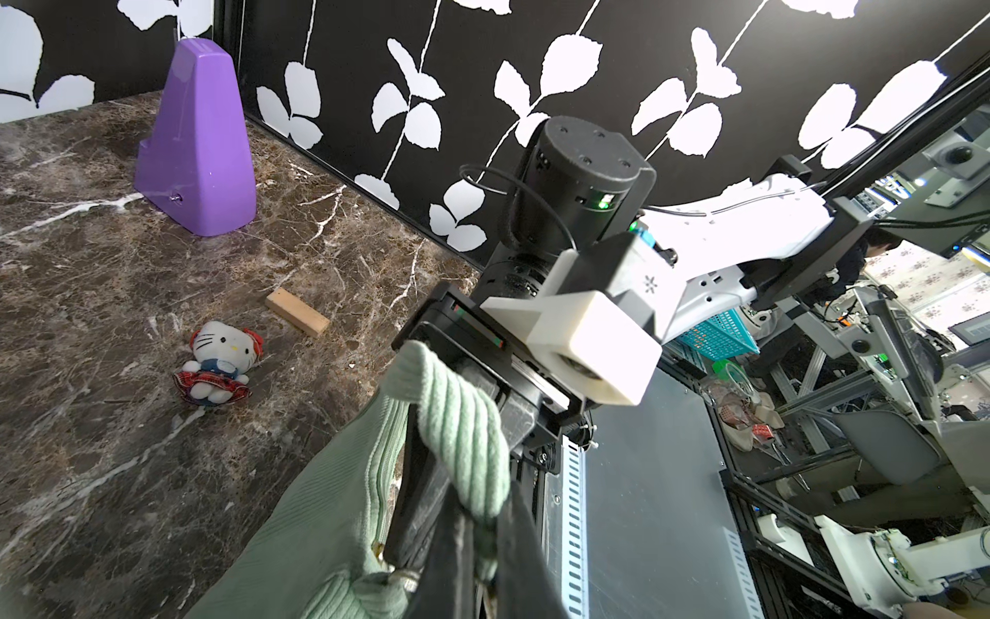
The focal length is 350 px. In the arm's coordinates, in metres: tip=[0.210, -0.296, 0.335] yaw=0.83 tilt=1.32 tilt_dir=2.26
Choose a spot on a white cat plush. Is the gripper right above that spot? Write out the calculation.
White cat plush: pixel (211, 381)
Going straight down, the gripper lands: below the image
Gap right in the image ≈ -0.141 m
Gap up in the image ≈ 0.151 m
Image right, in the arm's axes = (cos(yaw), sin(yaw)) = (cos(0.83), sin(0.83)) = (0.675, 0.738)
Image up, in the arm's axes = (-sin(yaw), cos(yaw)) = (-0.738, 0.675)
Move = gap right × image right + gap up × image up = -0.141 × (0.675, 0.738) + 0.151 × (-0.738, 0.675) = (-0.207, -0.002) m
Target = tip + move = (0.210, -0.296) + (-0.207, -0.002) = (0.003, -0.298) m
Distance to move = √((-0.207)² + (-0.002)²) = 0.207 m
Lined up (within 0.02 m)? 0.207 ≥ 0.02, so no
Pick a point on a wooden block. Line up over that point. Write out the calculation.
Wooden block: pixel (283, 302)
Going straight down, the gripper lands: below the image
Gap right in the image ≈ -0.128 m
Gap up in the image ≈ 0.287 m
Image right, in the arm's axes = (cos(yaw), sin(yaw)) = (cos(0.83), sin(0.83)) = (0.675, 0.738)
Image up, in the arm's axes = (-sin(yaw), cos(yaw)) = (-0.738, 0.675)
Move = gap right × image right + gap up × image up = -0.128 × (0.675, 0.738) + 0.287 × (-0.738, 0.675) = (-0.298, 0.099) m
Target = tip + move = (0.210, -0.296) + (-0.298, 0.099) = (-0.088, -0.197) m
Distance to move = √((-0.298)² + 0.099²) = 0.314 m
Lined up before moving (within 0.02 m)? 0.314 ≥ 0.02, so no
